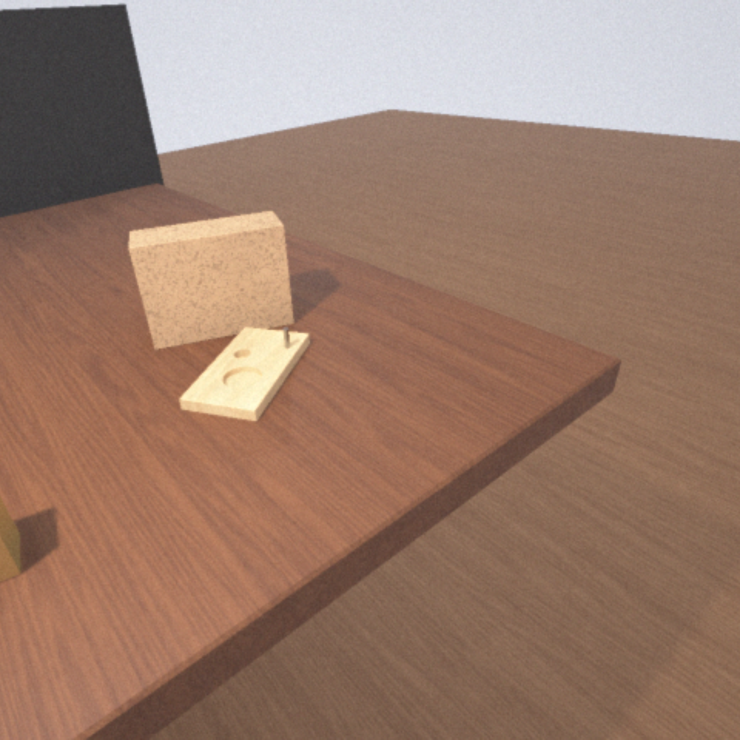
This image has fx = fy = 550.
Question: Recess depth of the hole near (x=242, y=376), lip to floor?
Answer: 0.004 meters

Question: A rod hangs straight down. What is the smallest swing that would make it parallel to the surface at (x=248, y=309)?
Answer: 0°

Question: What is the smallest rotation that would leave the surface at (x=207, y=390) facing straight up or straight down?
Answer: 0°

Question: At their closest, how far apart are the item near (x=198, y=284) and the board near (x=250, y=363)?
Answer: 0.005 meters

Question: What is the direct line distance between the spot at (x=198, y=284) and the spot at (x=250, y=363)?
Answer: 0.078 meters

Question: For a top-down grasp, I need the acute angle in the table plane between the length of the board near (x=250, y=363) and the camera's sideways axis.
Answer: 76°

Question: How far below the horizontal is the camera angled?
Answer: 33°

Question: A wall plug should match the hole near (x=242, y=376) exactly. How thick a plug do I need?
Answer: 0.027 meters

